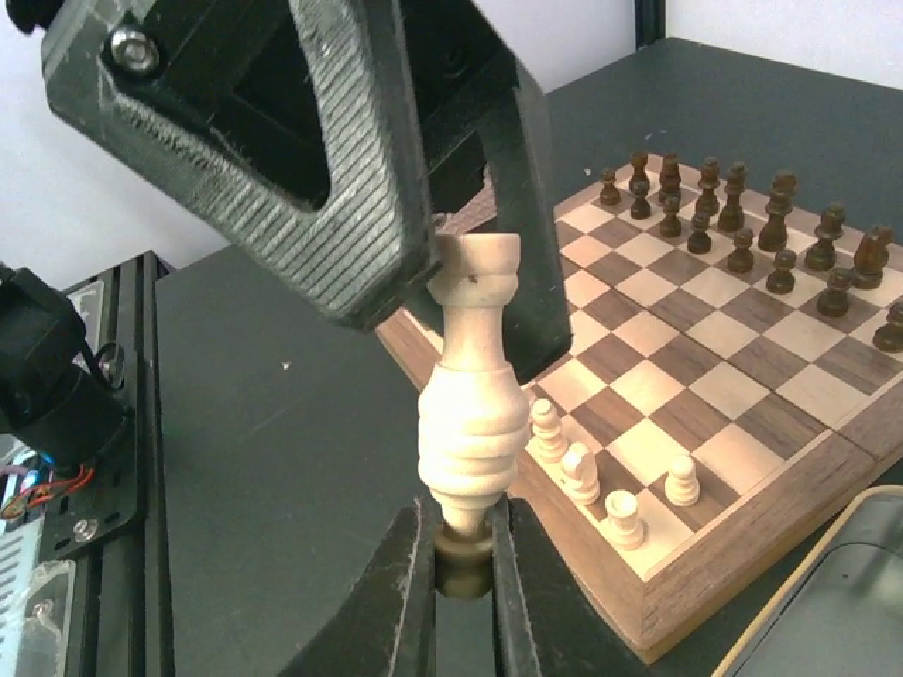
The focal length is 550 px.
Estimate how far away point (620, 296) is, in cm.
36.8
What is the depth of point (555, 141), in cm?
59.5
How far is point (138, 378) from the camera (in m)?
0.48
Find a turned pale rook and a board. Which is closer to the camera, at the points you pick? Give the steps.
Turned pale rook: at (474, 430), depth ≈ 7.7 cm
Board: at (710, 367), depth ≈ 31.0 cm
Compare the depths: 7.7 < 31.0
Closer to the camera: turned pale rook
